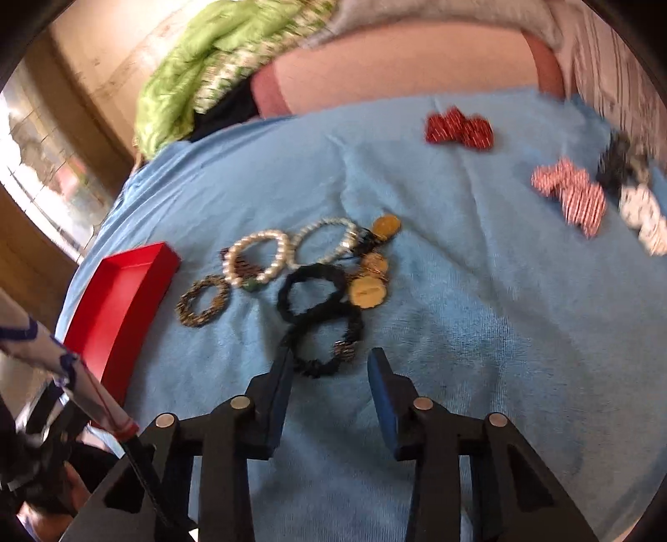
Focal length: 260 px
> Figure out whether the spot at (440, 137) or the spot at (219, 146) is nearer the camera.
The spot at (440, 137)
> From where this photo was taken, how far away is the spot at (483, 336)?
13.4 centimeters
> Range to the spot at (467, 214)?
19.3 centimeters
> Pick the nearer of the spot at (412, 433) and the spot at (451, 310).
The spot at (412, 433)
